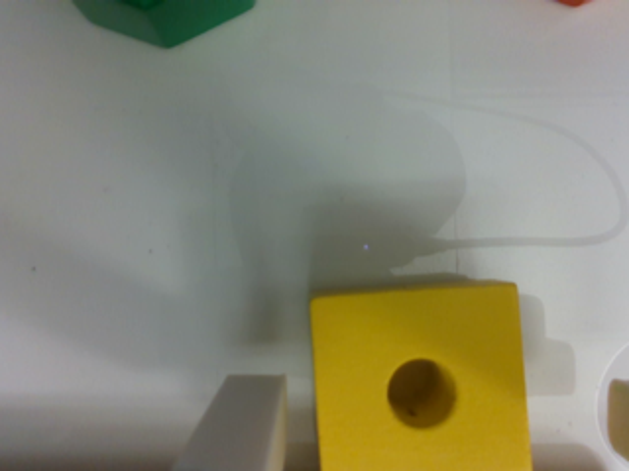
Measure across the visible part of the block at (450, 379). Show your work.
Physical size ≈ 4.9 cm
Edge pixels: (317, 388), (523, 375)
Size in pixels = √((523 - 317)² + (388 - 375)²) = 206 px
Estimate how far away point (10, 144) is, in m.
0.170
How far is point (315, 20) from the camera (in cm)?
17.4
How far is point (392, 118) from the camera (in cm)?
17.5
